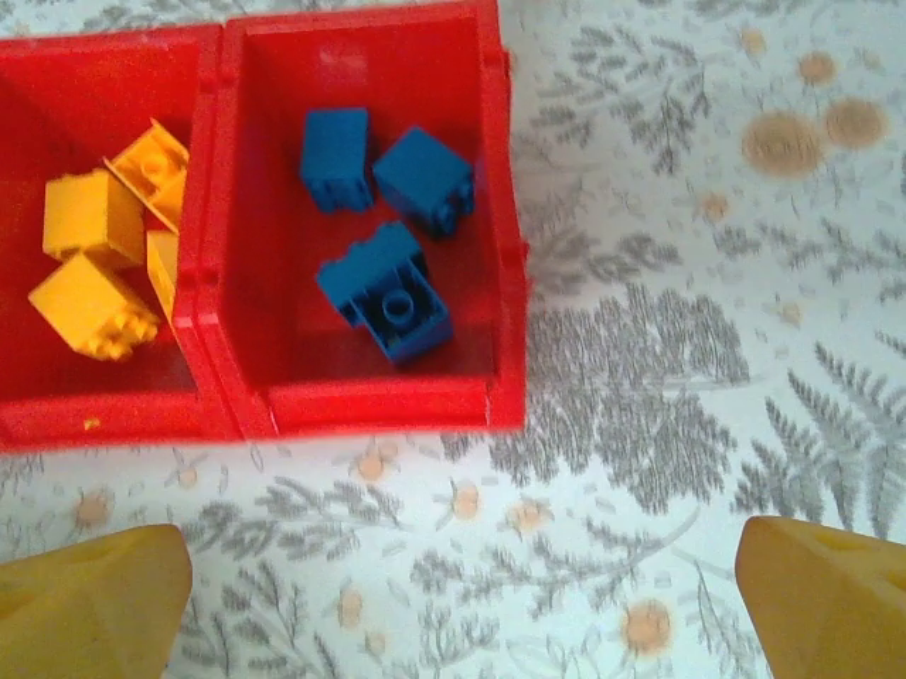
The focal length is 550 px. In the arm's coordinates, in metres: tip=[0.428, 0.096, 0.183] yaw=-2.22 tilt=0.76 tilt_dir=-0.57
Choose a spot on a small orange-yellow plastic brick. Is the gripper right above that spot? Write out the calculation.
Small orange-yellow plastic brick: at (92, 310)
Going straight down, the gripper lands at: (488, 532)
Error right in the picture ≈ -0.179 m
Error up in the picture ≈ 0.100 m
Picture right, in the arm's axes = (cos(yaw), sin(yaw)) = (cos(-2.22), sin(-2.22)) = (-0.605, -0.797)
Picture up, in the arm's axes = (-sin(yaw), cos(yaw)) = (0.797, -0.605)
Move = error right · picture right + error up · picture up = -0.179 · (-0.605, -0.797) + 0.100 · (0.797, -0.605) = (0.188, 0.082) m
Goal = tip + move = (0.428, 0.096) + (0.188, 0.082) = (0.616, 0.178) m
Length of the move = √(0.188² + 0.082²) = 0.205 m
Lined up (within 0.02 m)? 0.205 ≥ 0.02, so no
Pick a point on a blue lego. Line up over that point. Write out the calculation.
Blue lego: at (334, 144)
Going straight down, the gripper lands at: (488, 532)
Error right in the picture ≈ -0.068 m
Error up in the picture ≈ 0.182 m
Picture right, in the arm's axes = (cos(yaw), sin(yaw)) = (cos(-2.22), sin(-2.22)) = (-0.605, -0.797)
Picture up, in the arm's axes = (-sin(yaw), cos(yaw)) = (0.797, -0.605)
Move = error right · picture right + error up · picture up = -0.068 · (-0.605, -0.797) + 0.182 · (0.797, -0.605) = (0.186, -0.056) m
Goal = tip + move = (0.428, 0.096) + (0.186, -0.056) = (0.614, 0.040) m
Length of the move = √(0.186² + (-0.056)²) = 0.194 m
Lined up already (within 0.02 m)? 0.194 ≥ 0.02, so no
